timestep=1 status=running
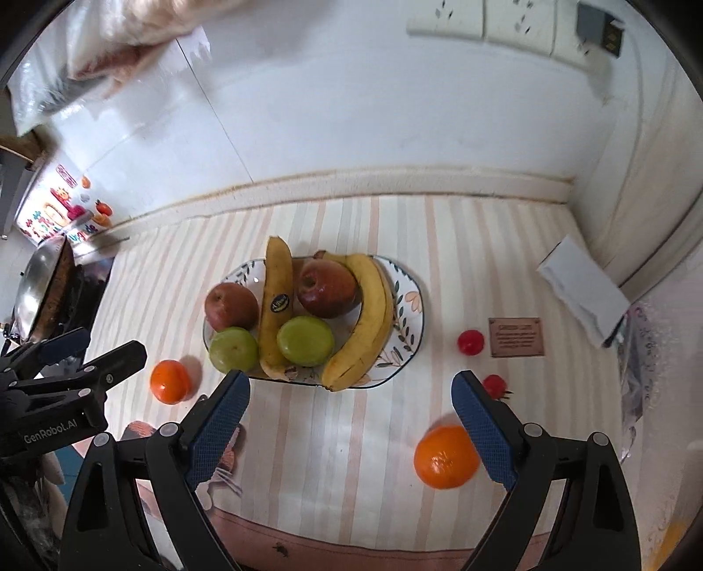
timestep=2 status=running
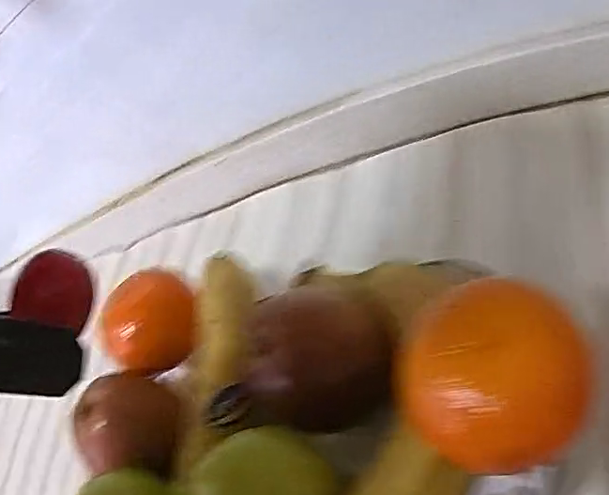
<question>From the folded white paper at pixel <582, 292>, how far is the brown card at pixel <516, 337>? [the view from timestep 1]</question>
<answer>I'd say 12.3cm.</answer>
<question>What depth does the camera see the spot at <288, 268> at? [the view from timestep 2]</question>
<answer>37.1cm or so.</answer>
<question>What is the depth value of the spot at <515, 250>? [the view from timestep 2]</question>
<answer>Maybe 27.9cm.</answer>
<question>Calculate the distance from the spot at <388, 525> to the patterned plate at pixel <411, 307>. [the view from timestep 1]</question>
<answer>Estimated: 24.2cm.</answer>
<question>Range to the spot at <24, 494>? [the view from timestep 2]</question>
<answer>39.8cm, roughly.</answer>
